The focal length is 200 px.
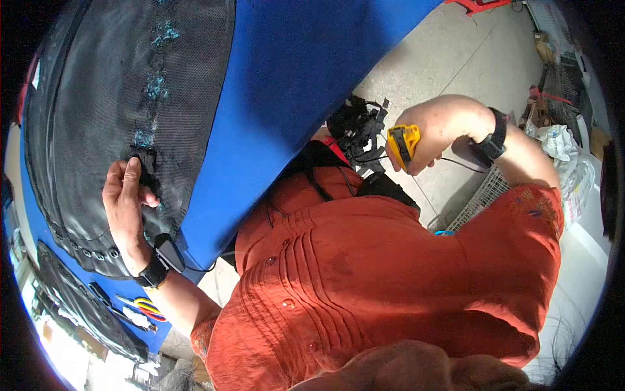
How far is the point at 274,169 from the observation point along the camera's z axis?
0.272m

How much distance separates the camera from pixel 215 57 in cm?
18.3

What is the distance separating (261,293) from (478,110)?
0.314 meters

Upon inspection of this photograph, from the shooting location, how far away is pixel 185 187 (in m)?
0.241

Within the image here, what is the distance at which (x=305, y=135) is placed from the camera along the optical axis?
260 mm

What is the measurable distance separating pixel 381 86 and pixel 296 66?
2.905 feet

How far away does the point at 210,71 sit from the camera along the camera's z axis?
18.9 cm

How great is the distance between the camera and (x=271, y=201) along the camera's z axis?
335mm

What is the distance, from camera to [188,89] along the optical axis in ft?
0.631

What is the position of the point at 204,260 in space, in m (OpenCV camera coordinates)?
(-0.193, 0.128, 0.313)

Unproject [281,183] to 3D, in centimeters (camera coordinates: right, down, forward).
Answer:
(-5.1, -1.2, 34.9)

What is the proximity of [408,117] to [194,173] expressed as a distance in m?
0.288

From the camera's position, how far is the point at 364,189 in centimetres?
37.1

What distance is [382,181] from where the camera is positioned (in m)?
0.410

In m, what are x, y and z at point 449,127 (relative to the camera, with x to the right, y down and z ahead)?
(0.158, -0.072, 0.180)
